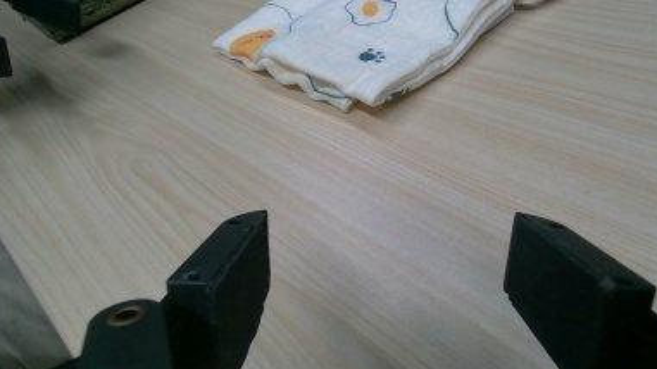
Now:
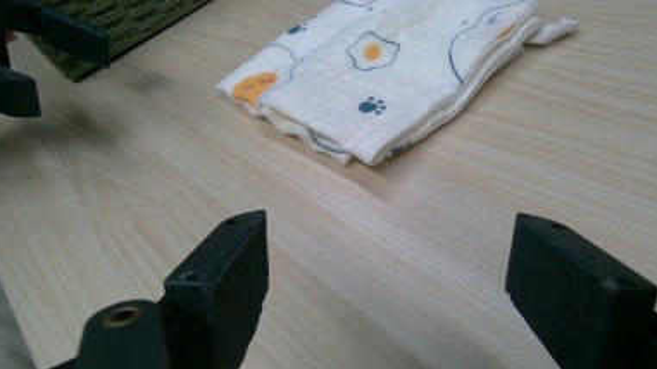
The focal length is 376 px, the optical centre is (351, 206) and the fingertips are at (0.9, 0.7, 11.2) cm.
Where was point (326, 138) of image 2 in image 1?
[327, 85]
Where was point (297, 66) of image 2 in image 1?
[296, 22]
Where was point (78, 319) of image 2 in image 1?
[79, 254]
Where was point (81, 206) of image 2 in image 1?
[75, 154]
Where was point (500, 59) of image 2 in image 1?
[493, 16]
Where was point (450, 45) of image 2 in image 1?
[446, 3]
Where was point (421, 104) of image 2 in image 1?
[419, 53]
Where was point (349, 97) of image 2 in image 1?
[348, 48]
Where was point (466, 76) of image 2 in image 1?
[461, 29]
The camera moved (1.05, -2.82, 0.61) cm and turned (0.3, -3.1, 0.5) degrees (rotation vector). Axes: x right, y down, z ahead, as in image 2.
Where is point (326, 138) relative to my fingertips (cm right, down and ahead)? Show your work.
Same point in image 1: (327, 85)
Lens distortion: small
Without the rotation = (327, 85) rotated by (-0.3, 3.1, -0.5) degrees = (346, 88)
Shift in y = 88 - 138 = -50 px
Pixels from centre = 88 - 206 = -118 px
Depth = (focal length × move down - pixels from centre × move ahead) / shift = (376 × (-2.82) - (-118) × 0.61) / (-50) = (-1060.32 - (-71.98)) / (-50) = -988.34 / (-50) = 19.8 cm
Right of the camera = (x - centre x) × depth / focal length = (326 - 351) × 19.8 / 376 = -1.3 cm
Down from the camera = (y - centre y) × depth / focal length = (138 - 206) × 19.8 / 376 = -3.6 cm
Offset = (right, down, depth) - fingertips = (-1.3, -3.6, 19.8) - (0.9, 0.7, 11.2) = (-2.2, -4.3, 8.6) cm
Between the fingers? no
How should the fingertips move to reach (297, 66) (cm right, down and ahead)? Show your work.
Same point in image 1: (296, 22)
Lens distortion: small
Without the rotation = (296, 22) rotated by (-0.3, 3.1, -0.5) degrees = (315, 26)
Shift in y = 26 - 66 = -40 px
Pixels from centre = 26 - 206 = -180 px
Depth = (focal length × move down - pixels from centre × move ahead) / shift = (376 × (-2.82) - (-180) × 0.61) / (-40) = (-1060.32 - (-109.8)) / (-40) = -950.52 / (-40) = 23.8 cm
Right of the camera = (x - centre x) × depth / focal length = (297 - 351) × 23.8 / 376 = -3.4 cm
Down from the camera = (y - centre y) × depth / focal length = (66 - 206) × 23.8 / 376 = -8.9 cm
Offset = (right, down, depth) - fingertips = (-3.4, -8.9, 23.8) - (0.9, 0.7, 11.2) = (-4.3, -9.6, 12.6) cm
Between the fingers? no
